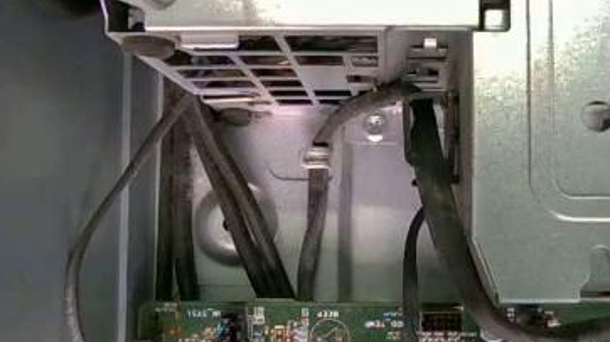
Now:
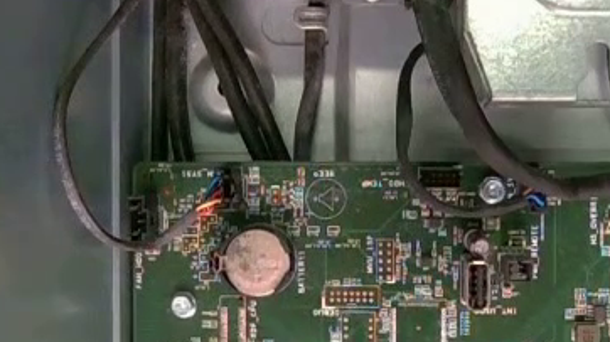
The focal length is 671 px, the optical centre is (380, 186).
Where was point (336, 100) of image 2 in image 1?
[338, 234]
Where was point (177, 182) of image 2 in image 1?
[182, 322]
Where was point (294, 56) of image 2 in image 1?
[297, 191]
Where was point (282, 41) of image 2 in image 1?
[286, 176]
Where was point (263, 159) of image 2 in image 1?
[267, 296]
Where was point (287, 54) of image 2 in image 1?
[291, 189]
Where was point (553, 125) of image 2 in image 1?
hidden
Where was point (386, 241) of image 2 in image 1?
out of view
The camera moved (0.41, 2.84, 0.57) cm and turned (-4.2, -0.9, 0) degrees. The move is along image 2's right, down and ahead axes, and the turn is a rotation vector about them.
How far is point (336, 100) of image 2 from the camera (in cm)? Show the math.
Match in image 1: (338, 234)
Lens distortion: small
Without the rotation = (338, 234) rotated by (4.2, 0.9, 0) degrees = (349, 185)
Shift in y = 185 − 100 = 85 px
Pixels from centre = 185 − 186 = -1 px
Depth = (focal length × move down − pixels from centre × move ahead) ÷ shift = (671 × 2.84 − (-1) × 0.57) ÷ 85 = (1905.64 − (-0.57)) ÷ 85 = 1906.21 ÷ 85 = 22.4 cm
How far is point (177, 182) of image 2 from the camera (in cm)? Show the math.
Match in image 1: (182, 322)
Lens distortion: small
Without the rotation = (182, 322) rotated by (4.2, 0.9, 0) degrees = (196, 271)
Shift in y = 271 − 182 = 89 px
Pixels from centre = 271 − 186 = 85 px
Depth = (focal length × move down − pixels from centre × move ahead) ÷ shift = (671 × 2.84 − 85 × 0.57) ÷ 89 = (1905.64 − 48.45) ÷ 89 = 1857.19 ÷ 89 = 20.9 cm
